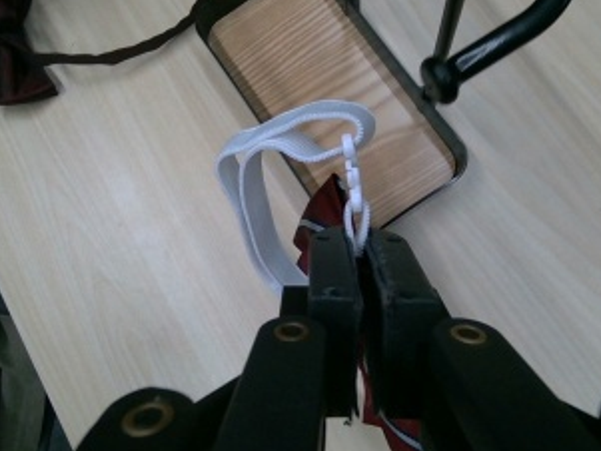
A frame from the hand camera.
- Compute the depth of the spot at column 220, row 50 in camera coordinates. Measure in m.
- about 0.314 m
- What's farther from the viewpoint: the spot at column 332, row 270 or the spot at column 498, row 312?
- the spot at column 498, row 312
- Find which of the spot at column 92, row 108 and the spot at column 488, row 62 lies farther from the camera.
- the spot at column 92, row 108
